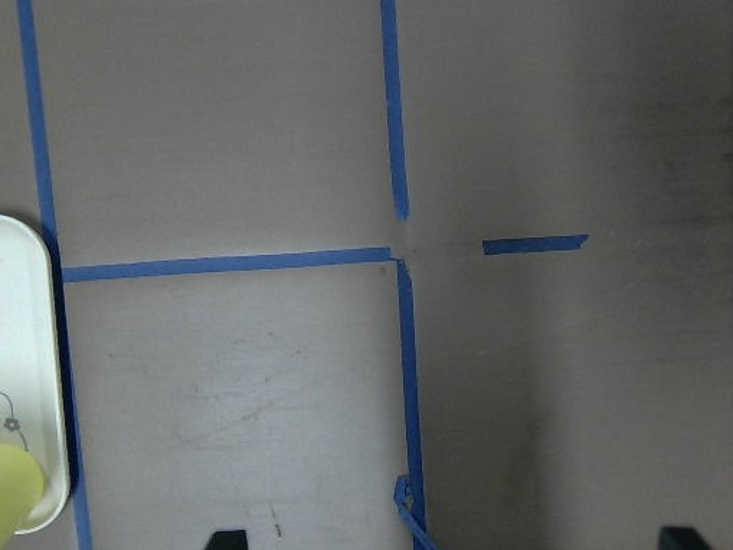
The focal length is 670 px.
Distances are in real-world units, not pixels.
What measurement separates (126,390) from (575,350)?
1.043ft

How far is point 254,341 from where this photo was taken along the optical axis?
47.0 cm

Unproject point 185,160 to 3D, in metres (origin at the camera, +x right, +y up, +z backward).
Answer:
(-0.122, 0.077, -0.462)

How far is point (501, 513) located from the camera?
0.476 metres

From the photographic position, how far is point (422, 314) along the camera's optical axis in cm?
46.6

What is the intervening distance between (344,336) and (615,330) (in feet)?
0.631

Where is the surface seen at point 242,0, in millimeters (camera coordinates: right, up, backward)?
(-82, 182, -453)

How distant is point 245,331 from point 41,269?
0.142 m

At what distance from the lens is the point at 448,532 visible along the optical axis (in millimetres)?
478

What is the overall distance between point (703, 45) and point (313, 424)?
0.377m

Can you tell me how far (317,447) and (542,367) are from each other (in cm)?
17.0

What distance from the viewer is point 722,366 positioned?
0.463 meters

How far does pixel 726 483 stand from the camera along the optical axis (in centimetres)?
47.0

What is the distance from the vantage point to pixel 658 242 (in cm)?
45.8

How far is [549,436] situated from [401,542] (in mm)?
132

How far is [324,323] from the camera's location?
0.468 metres

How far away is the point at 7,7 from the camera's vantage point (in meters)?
0.457

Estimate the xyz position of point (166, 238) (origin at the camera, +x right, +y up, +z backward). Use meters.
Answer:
(-0.137, 0.025, -0.466)
